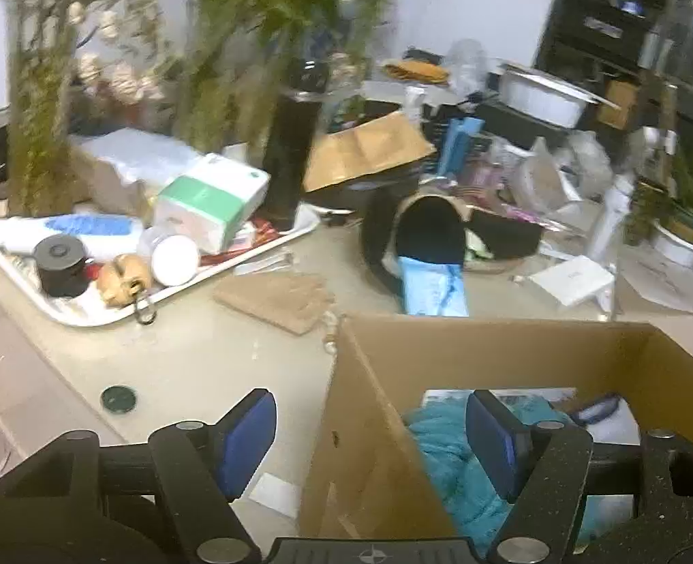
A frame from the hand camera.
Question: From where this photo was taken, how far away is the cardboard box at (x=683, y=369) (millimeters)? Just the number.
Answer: 315

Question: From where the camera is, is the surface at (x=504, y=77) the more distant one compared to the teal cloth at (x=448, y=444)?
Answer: Yes.

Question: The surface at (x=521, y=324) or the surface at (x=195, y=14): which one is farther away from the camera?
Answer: surface at (x=195, y=14)

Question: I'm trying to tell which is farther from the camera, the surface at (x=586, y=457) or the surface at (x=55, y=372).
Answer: surface at (x=55, y=372)

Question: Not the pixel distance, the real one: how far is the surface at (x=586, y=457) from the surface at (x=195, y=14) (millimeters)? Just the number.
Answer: 693

